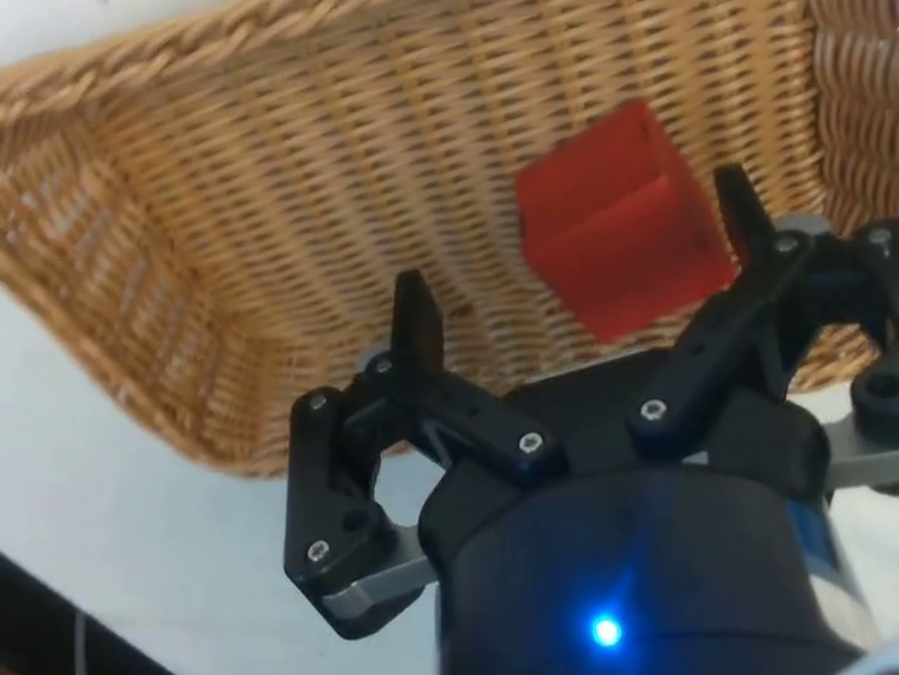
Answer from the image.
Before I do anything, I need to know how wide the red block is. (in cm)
5.7
